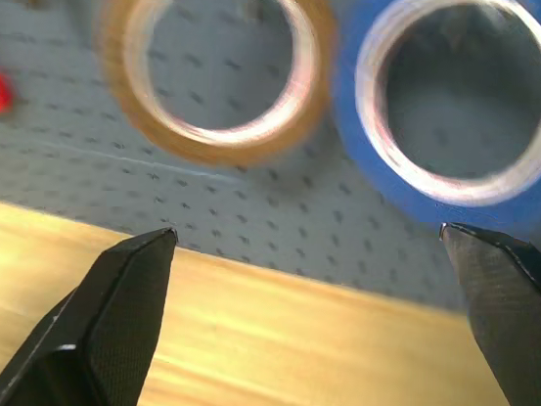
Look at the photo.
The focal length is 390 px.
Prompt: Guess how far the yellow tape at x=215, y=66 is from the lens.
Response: 22.2 cm

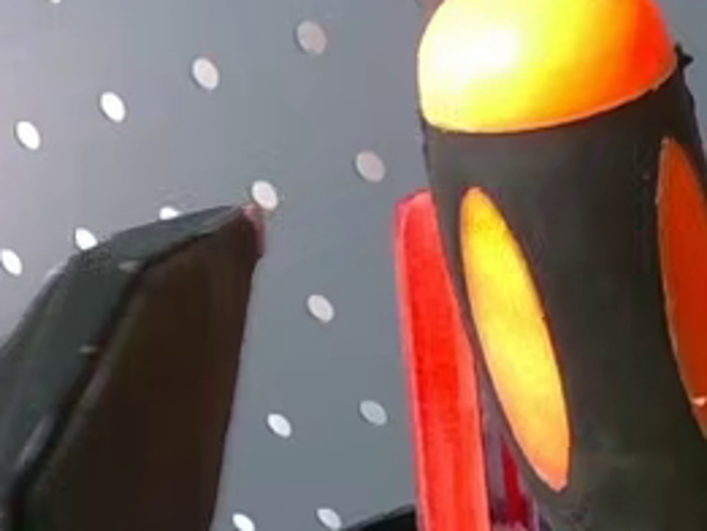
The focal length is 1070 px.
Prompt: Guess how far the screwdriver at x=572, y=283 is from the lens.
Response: 8.8 cm

